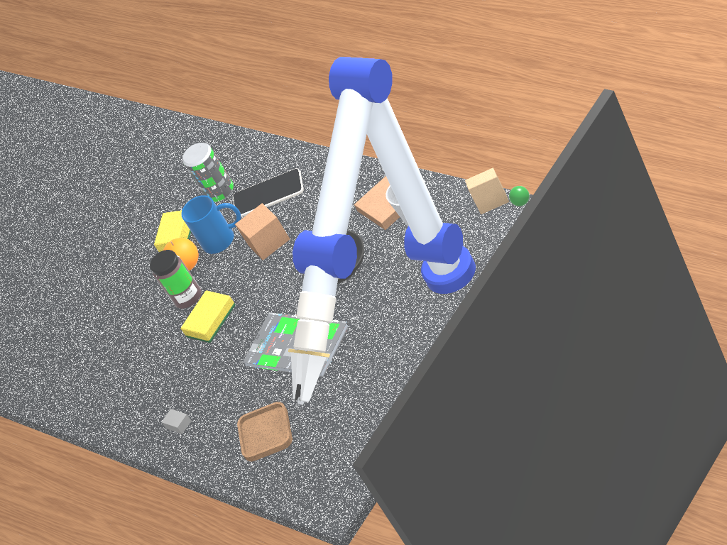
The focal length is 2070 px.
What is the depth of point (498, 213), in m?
4.03
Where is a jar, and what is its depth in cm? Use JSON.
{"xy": [175, 279], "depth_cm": 412.2}
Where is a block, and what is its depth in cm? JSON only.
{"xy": [176, 421], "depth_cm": 396.3}
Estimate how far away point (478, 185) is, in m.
3.99
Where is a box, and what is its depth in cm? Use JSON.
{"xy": [486, 191], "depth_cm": 400.3}
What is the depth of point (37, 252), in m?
4.48
